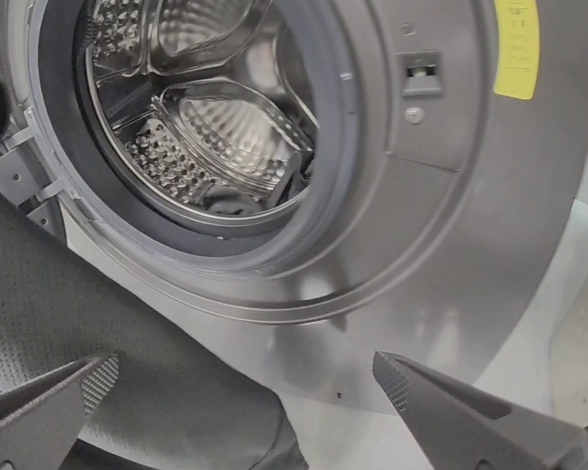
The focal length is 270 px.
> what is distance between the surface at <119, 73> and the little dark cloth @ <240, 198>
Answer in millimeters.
331 millimeters
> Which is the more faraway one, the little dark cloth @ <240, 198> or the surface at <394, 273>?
the little dark cloth @ <240, 198>
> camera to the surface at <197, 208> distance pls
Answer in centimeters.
34.6 centimeters
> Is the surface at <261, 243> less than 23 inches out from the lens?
yes
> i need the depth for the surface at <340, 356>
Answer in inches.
11.8 inches
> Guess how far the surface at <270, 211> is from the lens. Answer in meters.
0.306 meters
